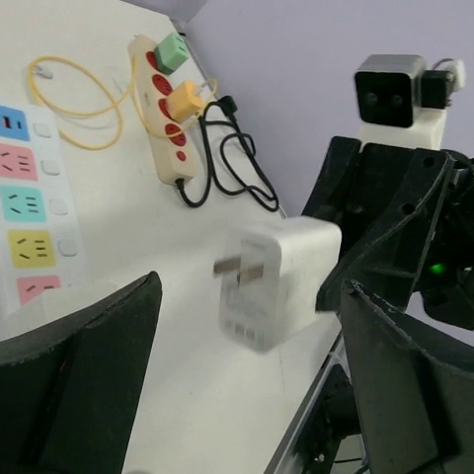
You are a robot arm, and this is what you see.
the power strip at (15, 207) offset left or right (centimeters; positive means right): -21
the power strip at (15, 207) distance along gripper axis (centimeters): 14
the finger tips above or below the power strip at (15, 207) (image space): below
